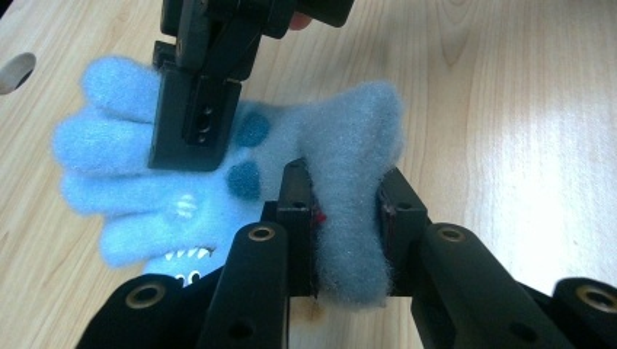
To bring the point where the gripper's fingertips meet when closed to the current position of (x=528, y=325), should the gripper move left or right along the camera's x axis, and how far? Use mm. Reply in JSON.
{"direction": "right", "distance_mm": 24}

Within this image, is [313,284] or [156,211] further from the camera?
[156,211]

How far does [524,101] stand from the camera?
16.0 centimetres

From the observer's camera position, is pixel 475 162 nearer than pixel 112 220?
No

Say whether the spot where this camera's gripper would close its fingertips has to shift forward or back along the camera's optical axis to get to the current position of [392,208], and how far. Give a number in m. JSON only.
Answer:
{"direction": "back", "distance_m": 0.039}

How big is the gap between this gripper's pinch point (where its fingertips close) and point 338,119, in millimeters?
32

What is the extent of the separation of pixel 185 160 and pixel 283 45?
0.139m

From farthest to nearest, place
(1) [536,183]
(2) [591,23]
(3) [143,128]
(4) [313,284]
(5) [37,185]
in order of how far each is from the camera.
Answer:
1. (5) [37,185]
2. (2) [591,23]
3. (1) [536,183]
4. (3) [143,128]
5. (4) [313,284]

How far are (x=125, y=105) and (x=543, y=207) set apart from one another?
17.5cm

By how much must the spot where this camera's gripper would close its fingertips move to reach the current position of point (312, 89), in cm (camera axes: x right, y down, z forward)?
(-0.7, -6.1, 8.6)

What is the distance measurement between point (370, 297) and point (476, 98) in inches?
5.52

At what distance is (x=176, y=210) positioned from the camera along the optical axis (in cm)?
12.8

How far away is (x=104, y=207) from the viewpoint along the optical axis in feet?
0.390

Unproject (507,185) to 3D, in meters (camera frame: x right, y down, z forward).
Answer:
(0.093, 0.005, 0.148)

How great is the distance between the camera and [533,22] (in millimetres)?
175

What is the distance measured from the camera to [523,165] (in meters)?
0.149

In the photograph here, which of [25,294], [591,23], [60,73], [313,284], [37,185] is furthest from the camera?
[60,73]

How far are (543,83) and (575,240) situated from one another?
0.080 metres

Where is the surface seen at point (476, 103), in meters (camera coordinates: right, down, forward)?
(0.089, -0.038, 0.166)

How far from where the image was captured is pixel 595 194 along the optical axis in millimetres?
137

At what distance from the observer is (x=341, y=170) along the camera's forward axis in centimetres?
8.4

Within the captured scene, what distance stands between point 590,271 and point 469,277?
0.111 meters

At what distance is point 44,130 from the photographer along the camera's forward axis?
25.9 cm

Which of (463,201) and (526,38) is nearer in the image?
(463,201)

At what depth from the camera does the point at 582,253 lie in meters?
0.130

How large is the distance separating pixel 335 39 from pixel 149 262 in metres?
0.171

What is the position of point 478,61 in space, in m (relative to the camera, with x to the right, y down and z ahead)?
(0.095, -0.063, 0.175)
